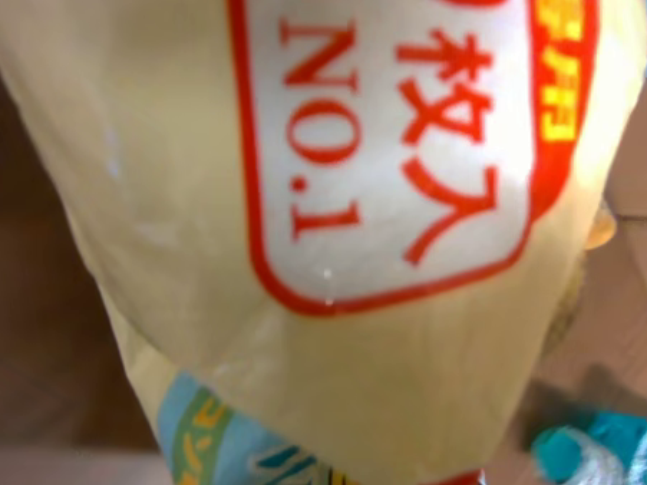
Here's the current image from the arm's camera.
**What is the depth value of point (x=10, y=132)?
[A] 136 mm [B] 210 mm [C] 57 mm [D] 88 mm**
A

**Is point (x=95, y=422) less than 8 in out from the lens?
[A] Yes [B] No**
A

